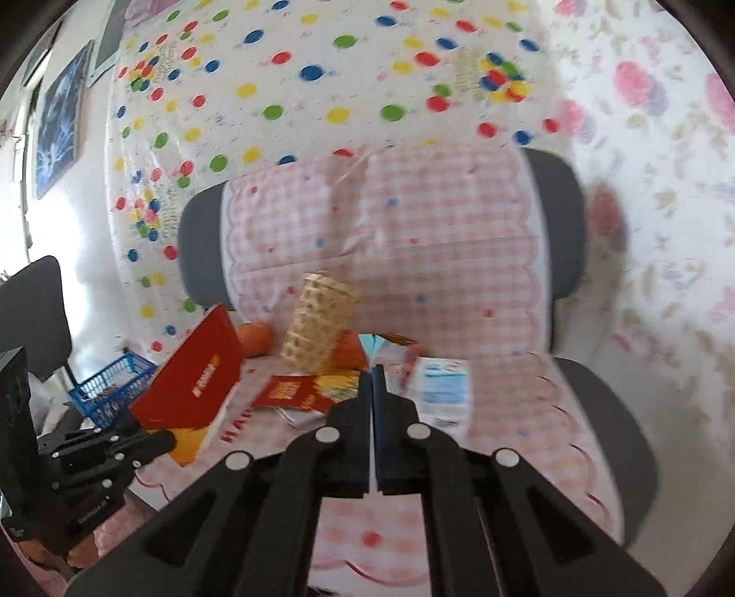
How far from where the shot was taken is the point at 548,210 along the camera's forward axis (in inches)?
14.40

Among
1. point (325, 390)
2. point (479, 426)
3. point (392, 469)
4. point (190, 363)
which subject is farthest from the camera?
point (325, 390)

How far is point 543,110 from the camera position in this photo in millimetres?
467

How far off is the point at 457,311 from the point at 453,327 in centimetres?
2.9

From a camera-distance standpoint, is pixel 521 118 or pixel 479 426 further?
pixel 521 118

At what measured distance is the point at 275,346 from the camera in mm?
541

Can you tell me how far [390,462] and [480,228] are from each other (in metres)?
0.41

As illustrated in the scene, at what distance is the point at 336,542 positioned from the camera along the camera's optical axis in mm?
181

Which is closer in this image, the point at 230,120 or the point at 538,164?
the point at 538,164

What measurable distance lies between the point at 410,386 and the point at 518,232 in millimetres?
289

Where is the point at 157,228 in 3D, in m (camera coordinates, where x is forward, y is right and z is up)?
(0.620, -0.597, 0.234)

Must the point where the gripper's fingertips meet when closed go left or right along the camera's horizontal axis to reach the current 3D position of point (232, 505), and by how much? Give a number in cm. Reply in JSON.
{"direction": "left", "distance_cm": 3.2}

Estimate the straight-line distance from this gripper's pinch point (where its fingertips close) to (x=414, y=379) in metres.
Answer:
0.22

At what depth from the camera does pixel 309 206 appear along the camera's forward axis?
440 mm

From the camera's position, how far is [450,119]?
508mm

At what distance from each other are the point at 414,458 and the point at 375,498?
19.7 centimetres

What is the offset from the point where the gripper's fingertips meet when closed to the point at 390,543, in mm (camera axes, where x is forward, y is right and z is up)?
(47, 19, -158)

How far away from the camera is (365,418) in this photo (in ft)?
0.29

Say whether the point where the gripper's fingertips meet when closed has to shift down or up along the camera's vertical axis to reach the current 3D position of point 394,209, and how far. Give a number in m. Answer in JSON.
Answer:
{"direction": "up", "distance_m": 0.195}

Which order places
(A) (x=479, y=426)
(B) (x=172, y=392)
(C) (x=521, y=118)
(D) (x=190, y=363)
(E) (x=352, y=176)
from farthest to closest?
1. (C) (x=521, y=118)
2. (E) (x=352, y=176)
3. (A) (x=479, y=426)
4. (D) (x=190, y=363)
5. (B) (x=172, y=392)

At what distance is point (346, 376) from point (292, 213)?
0.927 feet

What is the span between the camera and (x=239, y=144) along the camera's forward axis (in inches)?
21.19

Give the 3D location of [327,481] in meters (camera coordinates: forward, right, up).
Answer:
(0.066, -0.010, -0.046)

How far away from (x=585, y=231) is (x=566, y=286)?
102 mm

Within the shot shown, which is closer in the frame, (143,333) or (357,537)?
(357,537)

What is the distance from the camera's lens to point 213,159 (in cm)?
55.1

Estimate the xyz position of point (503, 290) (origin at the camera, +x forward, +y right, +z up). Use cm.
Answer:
(41.6, 21.9, 3.1)
